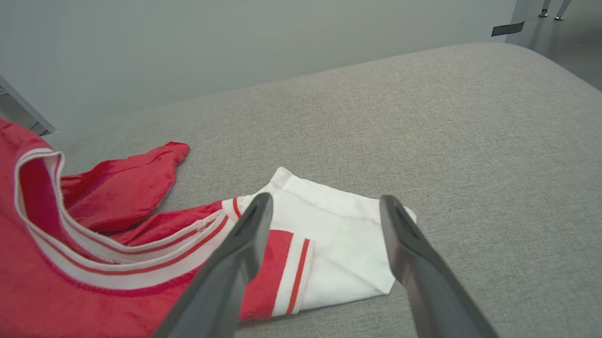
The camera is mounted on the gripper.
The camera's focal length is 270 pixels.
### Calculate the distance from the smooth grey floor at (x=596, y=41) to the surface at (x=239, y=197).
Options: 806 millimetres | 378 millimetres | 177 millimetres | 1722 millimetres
1722 millimetres

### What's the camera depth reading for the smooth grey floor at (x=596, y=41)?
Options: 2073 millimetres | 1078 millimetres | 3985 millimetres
1078 millimetres

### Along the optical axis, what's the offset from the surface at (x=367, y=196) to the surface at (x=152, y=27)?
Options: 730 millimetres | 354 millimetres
354 millimetres

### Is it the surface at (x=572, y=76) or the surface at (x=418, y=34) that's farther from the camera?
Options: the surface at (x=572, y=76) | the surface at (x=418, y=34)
the surface at (x=418, y=34)

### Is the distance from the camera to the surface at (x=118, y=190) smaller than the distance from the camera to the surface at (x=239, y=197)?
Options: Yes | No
No

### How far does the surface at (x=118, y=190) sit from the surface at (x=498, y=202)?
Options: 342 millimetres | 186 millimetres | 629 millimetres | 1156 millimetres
342 millimetres

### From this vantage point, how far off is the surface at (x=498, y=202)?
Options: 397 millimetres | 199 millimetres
199 millimetres

